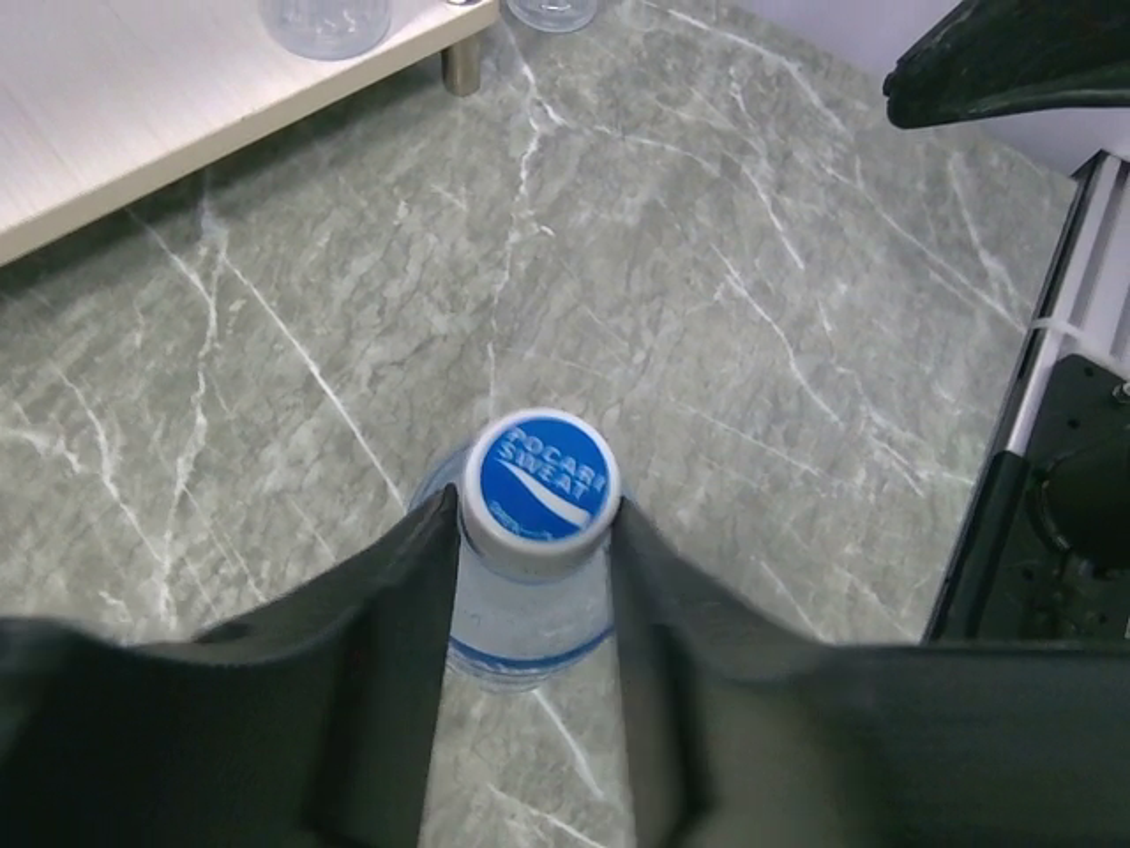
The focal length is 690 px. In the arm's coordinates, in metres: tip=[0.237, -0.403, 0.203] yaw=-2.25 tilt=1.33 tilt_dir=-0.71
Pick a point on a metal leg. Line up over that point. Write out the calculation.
Metal leg: at (461, 57)
Spot straight below the gripper: (535, 510)
Gap right in the image ≈ -0.042 m
Gap up in the image ≈ 0.335 m
Image right, in the arm's axes = (cos(yaw), sin(yaw)) = (cos(-2.25), sin(-2.25)) = (-0.628, -0.778)
Image up, in the arm's axes = (-sin(yaw), cos(yaw)) = (0.778, -0.628)
Move = gap right × image right + gap up × image up = -0.042 × (-0.628, -0.778) + 0.335 × (0.778, -0.628) = (0.287, -0.178) m
Target = tip + move = (0.237, -0.403) + (0.287, -0.178) = (0.524, -0.581) m
Distance to move = √(0.287² + (-0.178)²) = 0.338 m
Lined up to begin with (within 0.02 m)? 0.338 ≥ 0.02, so no
